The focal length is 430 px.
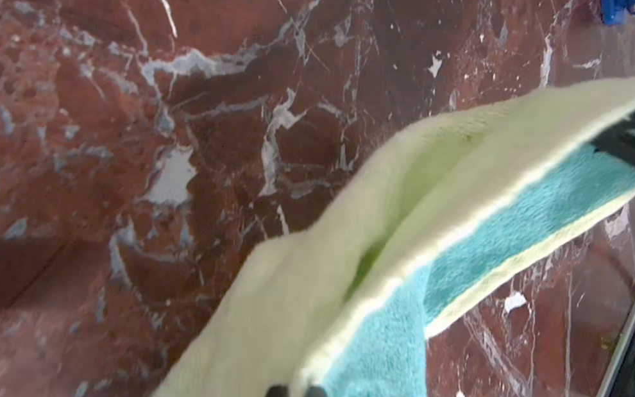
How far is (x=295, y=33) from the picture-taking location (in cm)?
17.6

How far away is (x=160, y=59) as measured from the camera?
14.1 cm

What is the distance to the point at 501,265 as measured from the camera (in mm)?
192

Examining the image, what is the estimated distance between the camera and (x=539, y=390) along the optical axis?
1.051 feet

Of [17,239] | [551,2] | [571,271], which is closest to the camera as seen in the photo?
[17,239]

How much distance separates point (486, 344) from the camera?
0.903 ft

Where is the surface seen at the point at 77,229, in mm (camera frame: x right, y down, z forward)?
(-73, 8, 129)

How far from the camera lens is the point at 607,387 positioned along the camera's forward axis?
0.395 m

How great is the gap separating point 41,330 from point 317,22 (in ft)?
0.478

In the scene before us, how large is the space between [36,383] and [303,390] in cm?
8.4

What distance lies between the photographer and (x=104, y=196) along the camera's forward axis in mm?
133

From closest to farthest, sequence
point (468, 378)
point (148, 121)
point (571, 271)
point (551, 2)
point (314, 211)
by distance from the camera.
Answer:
1. point (148, 121)
2. point (314, 211)
3. point (468, 378)
4. point (551, 2)
5. point (571, 271)

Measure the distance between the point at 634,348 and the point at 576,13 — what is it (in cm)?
29.2

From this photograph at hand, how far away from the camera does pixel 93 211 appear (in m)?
0.131

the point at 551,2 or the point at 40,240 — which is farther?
the point at 551,2

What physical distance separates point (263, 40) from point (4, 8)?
0.278ft

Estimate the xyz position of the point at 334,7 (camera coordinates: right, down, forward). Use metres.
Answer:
(0.007, -0.080, 0.189)

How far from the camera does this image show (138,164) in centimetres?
13.9

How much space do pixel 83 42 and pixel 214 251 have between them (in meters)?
0.077

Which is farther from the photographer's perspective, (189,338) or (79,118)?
(189,338)

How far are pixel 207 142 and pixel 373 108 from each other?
0.287 feet

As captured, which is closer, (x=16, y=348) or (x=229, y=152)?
(x=16, y=348)

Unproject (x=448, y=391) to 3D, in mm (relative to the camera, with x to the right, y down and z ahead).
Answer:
(72, 99, 252)
